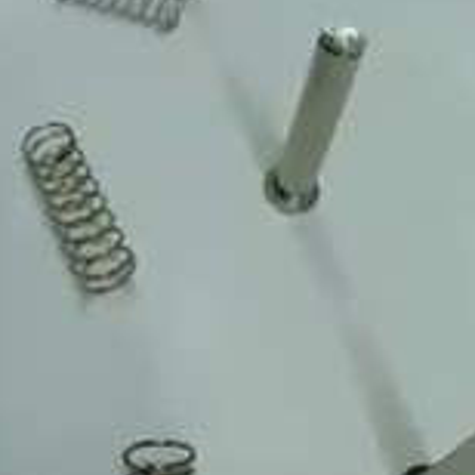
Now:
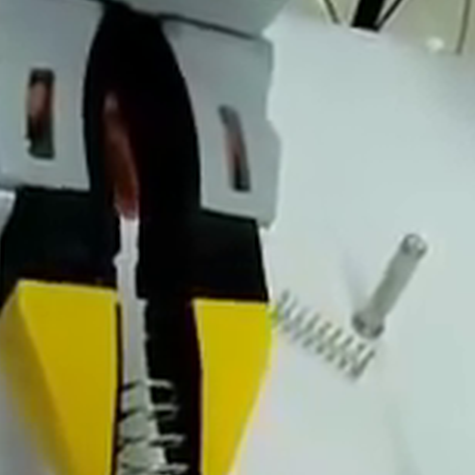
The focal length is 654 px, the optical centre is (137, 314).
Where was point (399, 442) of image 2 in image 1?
[236, 88]
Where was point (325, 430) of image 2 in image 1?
[134, 85]
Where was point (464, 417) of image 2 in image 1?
hidden
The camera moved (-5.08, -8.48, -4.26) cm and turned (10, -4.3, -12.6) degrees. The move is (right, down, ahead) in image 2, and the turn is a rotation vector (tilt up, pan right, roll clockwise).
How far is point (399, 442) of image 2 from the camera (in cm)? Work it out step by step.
In image 1: (236, 88)
Lens distortion: too large to triangulate
Estimated depth ~ 26.4 cm
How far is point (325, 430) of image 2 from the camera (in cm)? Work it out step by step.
In image 1: (134, 85)
Lens distortion: too large to triangulate
Estimated depth ~ 26.3 cm
